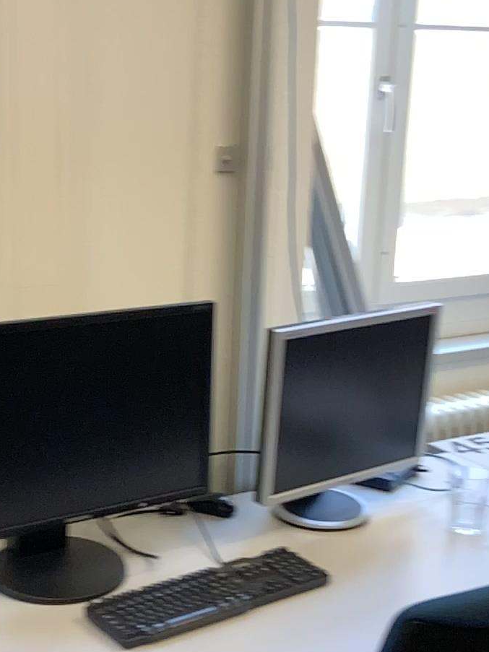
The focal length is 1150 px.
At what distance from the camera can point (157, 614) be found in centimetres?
185

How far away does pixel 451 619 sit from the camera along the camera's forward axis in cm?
150

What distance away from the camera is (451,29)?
11.1 feet

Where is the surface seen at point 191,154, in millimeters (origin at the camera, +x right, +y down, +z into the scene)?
(-110, -345, 2347)

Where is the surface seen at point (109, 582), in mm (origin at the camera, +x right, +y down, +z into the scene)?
(-231, 440, 1945)

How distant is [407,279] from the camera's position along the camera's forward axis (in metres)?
3.44

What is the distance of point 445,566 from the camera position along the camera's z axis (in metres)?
2.12

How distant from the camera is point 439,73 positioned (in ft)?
11.2

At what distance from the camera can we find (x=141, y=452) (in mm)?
2024

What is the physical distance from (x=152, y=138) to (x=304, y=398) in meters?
0.60

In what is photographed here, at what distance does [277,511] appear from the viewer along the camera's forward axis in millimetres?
2294

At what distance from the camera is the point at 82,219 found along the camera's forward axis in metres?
2.23

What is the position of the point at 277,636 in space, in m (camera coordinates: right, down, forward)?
(0.05, 0.50, 1.83)
